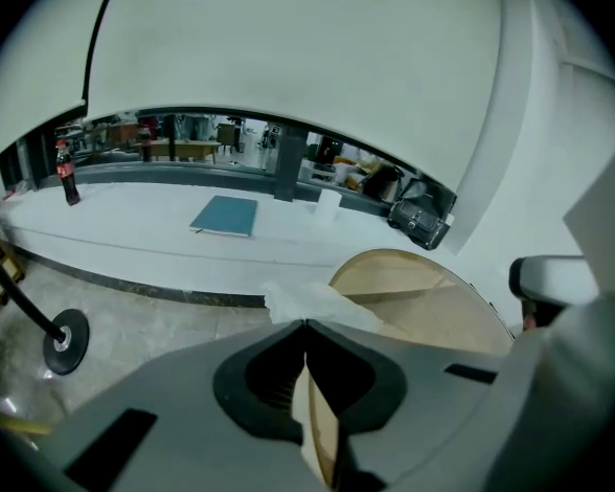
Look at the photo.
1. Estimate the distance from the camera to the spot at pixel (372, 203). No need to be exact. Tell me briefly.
The camera is 755 mm from the spot at pixel (372, 203).
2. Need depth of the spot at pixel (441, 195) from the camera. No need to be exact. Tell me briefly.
Roughly 577 mm from the viewpoint.
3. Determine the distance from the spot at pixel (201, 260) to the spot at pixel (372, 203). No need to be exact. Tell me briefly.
~774 mm
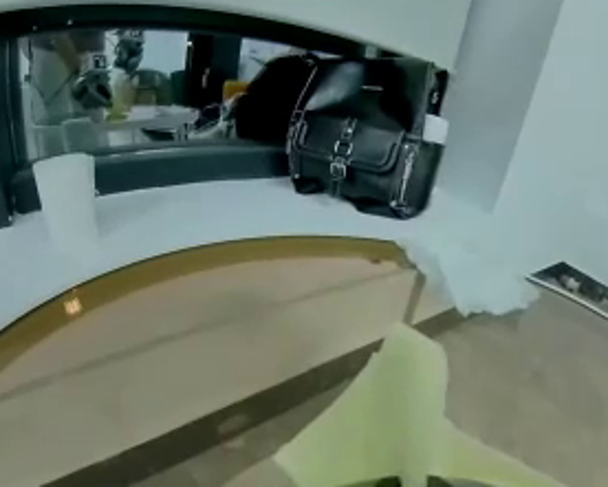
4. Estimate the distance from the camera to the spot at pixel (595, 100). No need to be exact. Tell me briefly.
The camera is 749 mm from the spot at pixel (595, 100).
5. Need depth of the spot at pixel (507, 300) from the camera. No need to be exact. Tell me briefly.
Roughly 227 mm from the viewpoint.
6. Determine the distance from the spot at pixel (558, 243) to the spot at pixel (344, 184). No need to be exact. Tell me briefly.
~1109 mm
